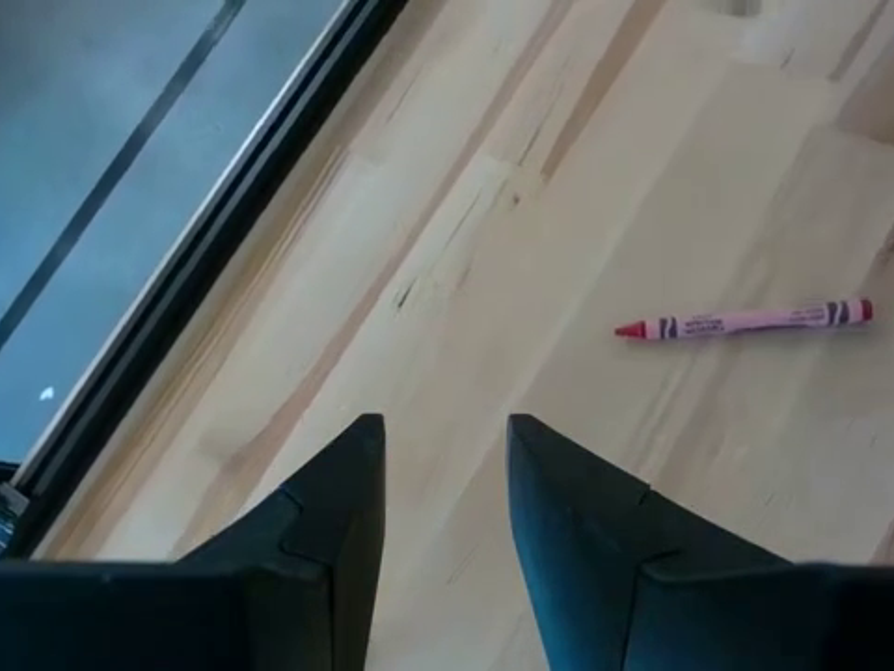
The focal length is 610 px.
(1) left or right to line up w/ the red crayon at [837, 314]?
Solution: My answer: right.
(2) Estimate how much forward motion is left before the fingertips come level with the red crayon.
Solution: Approximately 12.5cm.
